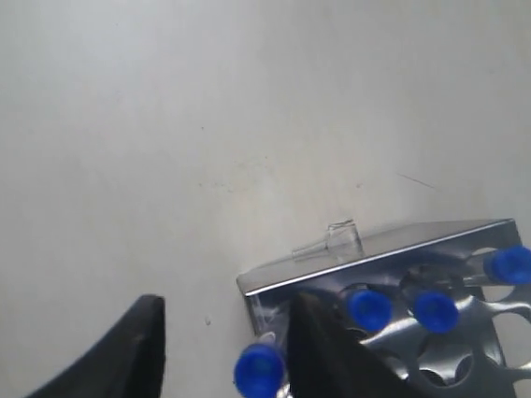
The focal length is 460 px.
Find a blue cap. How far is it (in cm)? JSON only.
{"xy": [434, 310], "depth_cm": 14.7}
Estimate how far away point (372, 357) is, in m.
0.088
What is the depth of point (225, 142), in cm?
26.9
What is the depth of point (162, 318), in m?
0.110
